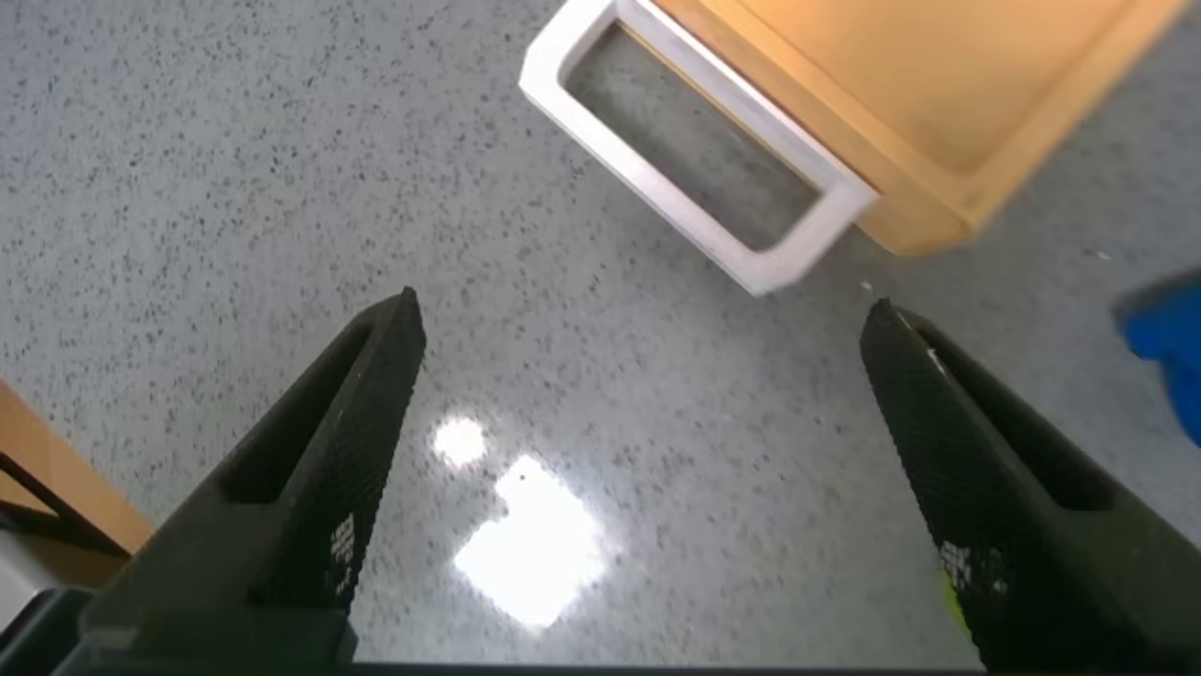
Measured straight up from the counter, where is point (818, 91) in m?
0.079 metres
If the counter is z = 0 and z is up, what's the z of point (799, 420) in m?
0.000 metres
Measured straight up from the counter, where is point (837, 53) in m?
0.074 metres
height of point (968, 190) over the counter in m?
0.078 metres
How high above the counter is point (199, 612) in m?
0.234 metres
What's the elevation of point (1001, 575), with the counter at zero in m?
0.206 metres
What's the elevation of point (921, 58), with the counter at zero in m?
0.073 metres
